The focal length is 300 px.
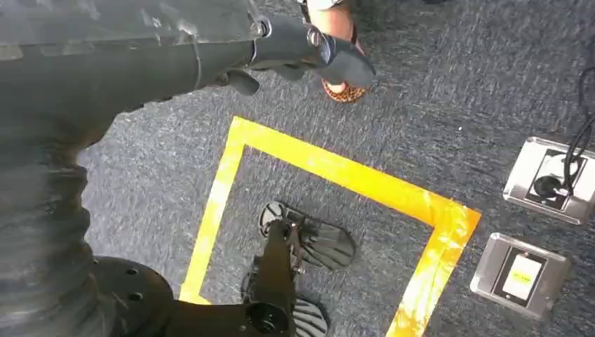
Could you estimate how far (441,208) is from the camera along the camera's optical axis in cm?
56.6

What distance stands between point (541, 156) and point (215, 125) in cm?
72.0

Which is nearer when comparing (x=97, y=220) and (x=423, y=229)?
(x=423, y=229)

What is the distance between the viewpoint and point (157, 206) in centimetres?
92.4

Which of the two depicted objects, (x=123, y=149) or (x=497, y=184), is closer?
(x=497, y=184)

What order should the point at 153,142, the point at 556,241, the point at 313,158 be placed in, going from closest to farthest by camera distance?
the point at 556,241
the point at 313,158
the point at 153,142

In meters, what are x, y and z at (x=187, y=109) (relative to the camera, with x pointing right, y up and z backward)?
(-0.331, 0.173, -0.869)

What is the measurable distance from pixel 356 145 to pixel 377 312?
35.1 centimetres

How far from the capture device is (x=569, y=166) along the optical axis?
1.518 ft

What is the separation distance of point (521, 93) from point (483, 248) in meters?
0.279

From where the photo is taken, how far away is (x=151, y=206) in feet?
3.075

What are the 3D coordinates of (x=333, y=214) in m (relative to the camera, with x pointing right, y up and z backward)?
(0.070, -0.100, -0.663)

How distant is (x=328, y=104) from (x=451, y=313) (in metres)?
0.484

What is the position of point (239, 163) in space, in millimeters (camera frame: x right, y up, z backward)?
(-161, 15, -780)

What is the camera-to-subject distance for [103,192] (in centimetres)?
105.1

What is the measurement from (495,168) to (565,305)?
0.799ft

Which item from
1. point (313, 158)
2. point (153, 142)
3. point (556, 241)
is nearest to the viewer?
point (556, 241)

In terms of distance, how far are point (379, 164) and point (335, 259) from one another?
8.77 inches

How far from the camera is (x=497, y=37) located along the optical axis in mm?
527

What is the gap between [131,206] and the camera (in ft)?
3.223

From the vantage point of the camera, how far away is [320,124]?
68.3 centimetres

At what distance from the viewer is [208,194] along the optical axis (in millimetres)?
833

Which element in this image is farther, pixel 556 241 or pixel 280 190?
pixel 280 190
